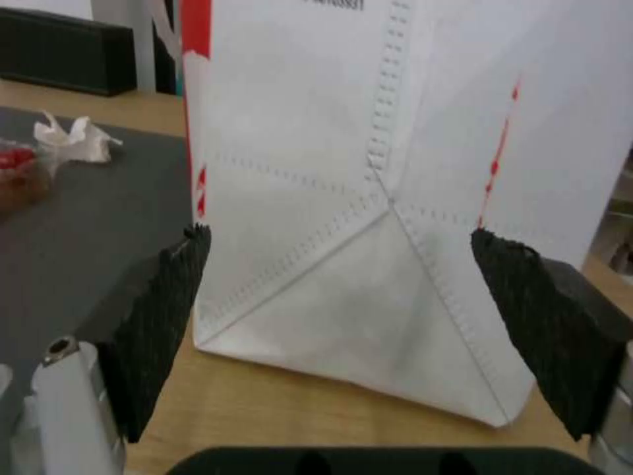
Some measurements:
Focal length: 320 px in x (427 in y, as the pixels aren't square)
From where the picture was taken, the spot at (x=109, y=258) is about 26.5 cm away.
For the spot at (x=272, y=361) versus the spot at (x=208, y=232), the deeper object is the spot at (x=272, y=361).
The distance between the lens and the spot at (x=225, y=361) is 20.5 cm.
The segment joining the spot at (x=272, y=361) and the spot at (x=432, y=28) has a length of 15.5 cm.
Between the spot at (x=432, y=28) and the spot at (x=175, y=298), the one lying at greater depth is the spot at (x=432, y=28).
